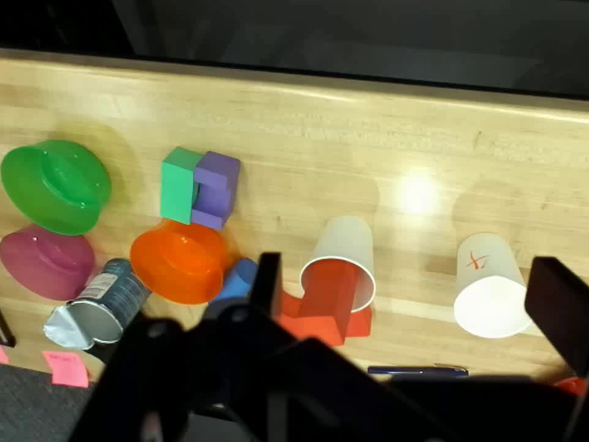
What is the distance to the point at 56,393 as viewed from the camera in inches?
126.93

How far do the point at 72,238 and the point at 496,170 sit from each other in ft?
1.776

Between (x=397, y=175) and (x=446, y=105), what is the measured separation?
0.088 metres

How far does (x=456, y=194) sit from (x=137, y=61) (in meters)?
0.368

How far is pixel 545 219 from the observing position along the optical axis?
0.458 metres

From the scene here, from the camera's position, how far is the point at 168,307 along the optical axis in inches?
26.70

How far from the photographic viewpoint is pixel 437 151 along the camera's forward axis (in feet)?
1.458

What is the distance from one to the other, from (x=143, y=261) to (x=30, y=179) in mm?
164

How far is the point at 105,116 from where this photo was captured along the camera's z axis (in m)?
0.515

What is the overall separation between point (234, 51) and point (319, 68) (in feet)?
0.963

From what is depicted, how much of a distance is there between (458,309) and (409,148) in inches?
6.64

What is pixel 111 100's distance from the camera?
0.501m

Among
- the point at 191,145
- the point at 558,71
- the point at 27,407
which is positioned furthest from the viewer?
the point at 27,407

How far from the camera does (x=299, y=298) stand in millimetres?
609

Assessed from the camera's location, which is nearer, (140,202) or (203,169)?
(203,169)

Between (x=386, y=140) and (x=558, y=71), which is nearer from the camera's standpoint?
(x=386, y=140)

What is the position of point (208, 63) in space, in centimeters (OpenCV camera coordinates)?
(-9.3, -17.0, 49.4)

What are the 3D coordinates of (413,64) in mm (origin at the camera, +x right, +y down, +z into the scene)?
(374, -491, 1387)

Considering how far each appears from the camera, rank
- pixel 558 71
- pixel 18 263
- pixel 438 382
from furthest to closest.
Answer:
pixel 558 71 > pixel 18 263 > pixel 438 382

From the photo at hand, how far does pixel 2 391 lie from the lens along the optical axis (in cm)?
338.9

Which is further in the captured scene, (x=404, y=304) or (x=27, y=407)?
(x=27, y=407)

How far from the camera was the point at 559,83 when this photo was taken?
1307mm

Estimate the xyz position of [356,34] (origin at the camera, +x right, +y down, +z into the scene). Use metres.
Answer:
(0.193, -0.577, 1.384)
